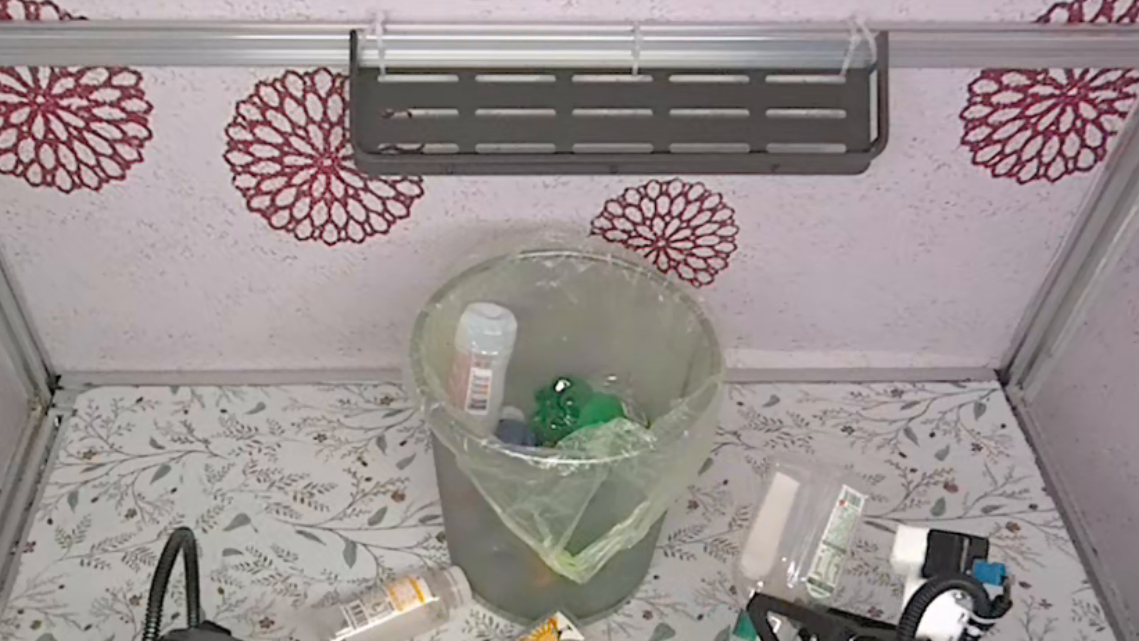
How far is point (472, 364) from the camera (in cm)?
92.9
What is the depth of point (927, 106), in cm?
102.1
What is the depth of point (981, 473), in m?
1.150
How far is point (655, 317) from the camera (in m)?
0.934
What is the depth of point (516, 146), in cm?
94.1
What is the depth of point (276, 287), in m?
1.185
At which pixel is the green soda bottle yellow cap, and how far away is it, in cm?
(561, 405), 88.9 cm
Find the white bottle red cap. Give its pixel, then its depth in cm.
(483, 347), 91.7 cm
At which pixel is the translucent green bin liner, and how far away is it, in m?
(570, 382), 0.900 m
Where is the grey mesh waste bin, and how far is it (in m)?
(566, 393), 0.897 m
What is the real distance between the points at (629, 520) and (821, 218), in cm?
47.4
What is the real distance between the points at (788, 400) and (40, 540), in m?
0.855
